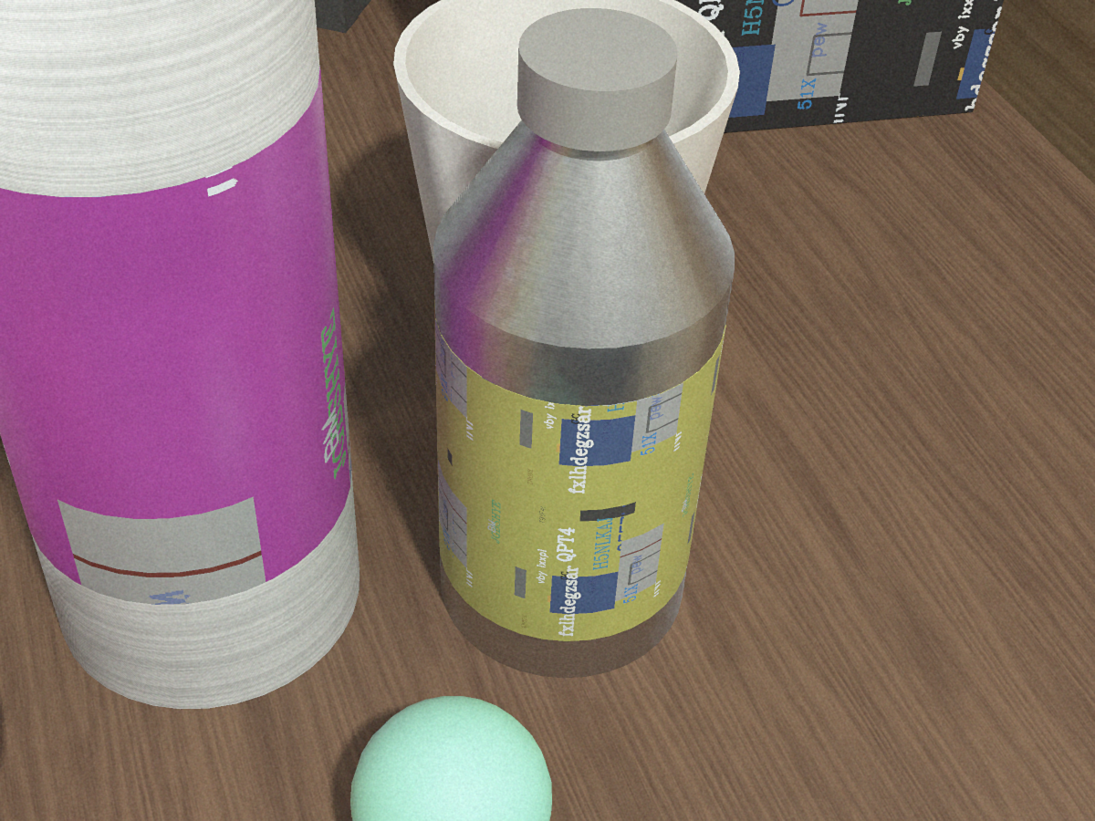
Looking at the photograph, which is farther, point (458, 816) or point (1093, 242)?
point (1093, 242)

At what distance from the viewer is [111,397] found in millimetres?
284

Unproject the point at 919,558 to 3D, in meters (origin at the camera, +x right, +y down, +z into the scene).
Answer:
(0.100, 0.040, 0.398)

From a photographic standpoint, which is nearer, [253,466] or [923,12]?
[253,466]

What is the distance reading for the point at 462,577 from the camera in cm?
35.9

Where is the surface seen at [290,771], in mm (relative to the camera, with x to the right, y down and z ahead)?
(-60, 84, 345)

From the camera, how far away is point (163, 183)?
0.253 metres

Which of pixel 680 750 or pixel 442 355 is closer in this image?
pixel 442 355

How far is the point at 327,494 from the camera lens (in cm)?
33.6

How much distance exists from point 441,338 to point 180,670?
102 millimetres

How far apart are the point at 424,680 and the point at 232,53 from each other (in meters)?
0.174

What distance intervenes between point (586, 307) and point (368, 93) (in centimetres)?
29.0

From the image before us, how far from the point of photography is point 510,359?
0.298 m

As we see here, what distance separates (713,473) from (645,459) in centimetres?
10.4

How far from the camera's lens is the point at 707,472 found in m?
0.418

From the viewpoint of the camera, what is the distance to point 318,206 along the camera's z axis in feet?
0.949

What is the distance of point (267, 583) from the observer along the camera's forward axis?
334 millimetres

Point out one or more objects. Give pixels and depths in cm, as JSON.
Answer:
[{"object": "bottle", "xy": [577, 358], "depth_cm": 29.2}]
